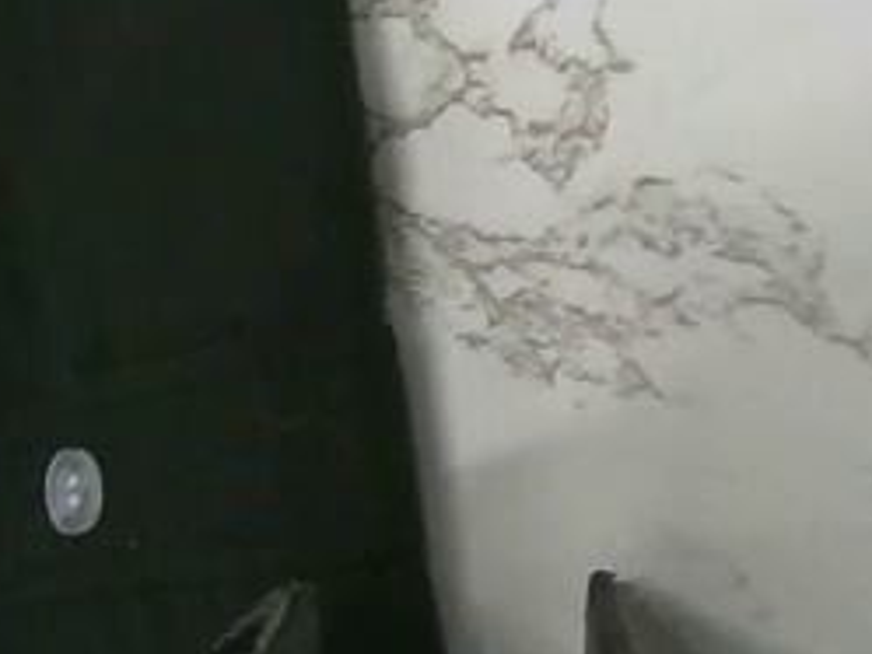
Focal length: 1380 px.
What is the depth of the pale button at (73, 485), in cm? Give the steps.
Real span ≈ 1.4 cm
Endpoints: (73, 449), (73, 536)
Apparent span = 536 − 449 = 87 px
Depth = focal length × real span / apparent span = 1380 × 1.4 / 87 = 22.2 cm
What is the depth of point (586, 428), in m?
0.16
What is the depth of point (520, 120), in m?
0.16
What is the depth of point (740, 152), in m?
0.14
